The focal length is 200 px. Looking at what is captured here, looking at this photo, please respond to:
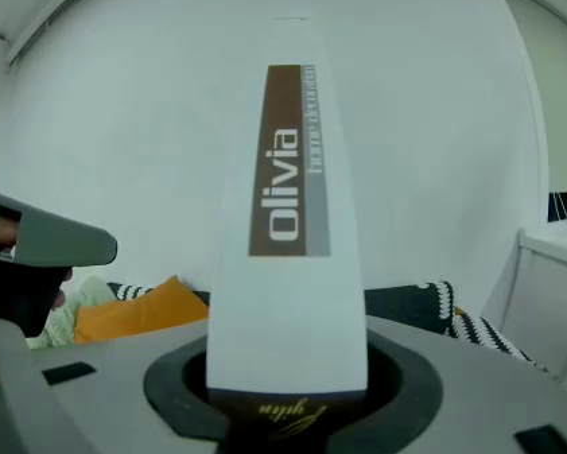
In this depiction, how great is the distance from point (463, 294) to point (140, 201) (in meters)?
1.357

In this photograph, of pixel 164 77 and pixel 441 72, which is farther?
pixel 164 77

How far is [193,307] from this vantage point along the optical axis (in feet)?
2.117

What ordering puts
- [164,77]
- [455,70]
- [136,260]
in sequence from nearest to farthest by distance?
1. [455,70]
2. [164,77]
3. [136,260]

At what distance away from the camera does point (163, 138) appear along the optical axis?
68.1 cm

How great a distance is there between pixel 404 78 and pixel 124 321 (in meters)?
1.203

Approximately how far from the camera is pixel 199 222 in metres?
0.713

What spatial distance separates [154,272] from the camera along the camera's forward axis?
779 millimetres

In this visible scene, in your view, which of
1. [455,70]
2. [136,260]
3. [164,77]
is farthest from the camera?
[136,260]

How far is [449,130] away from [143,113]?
1.186 m

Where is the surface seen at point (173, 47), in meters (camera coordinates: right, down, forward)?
(-0.480, -0.748, 0.615)

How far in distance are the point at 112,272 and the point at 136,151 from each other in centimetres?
59.0

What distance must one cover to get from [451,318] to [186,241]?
3.312 feet

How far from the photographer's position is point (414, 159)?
22.82 inches

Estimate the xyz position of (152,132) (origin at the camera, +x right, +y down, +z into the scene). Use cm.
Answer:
(-52.7, -36.7, 68.3)

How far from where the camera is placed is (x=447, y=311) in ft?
1.878

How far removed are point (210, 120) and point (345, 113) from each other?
471 mm

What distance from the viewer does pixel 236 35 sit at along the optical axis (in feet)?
1.905

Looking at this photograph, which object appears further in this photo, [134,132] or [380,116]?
[134,132]

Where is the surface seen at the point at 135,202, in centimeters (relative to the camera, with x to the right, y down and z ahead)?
(-61.8, -9.1, 73.9)

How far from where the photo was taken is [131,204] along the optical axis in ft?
2.439

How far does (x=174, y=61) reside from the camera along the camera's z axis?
0.625 m

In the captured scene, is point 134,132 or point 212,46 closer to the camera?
point 212,46
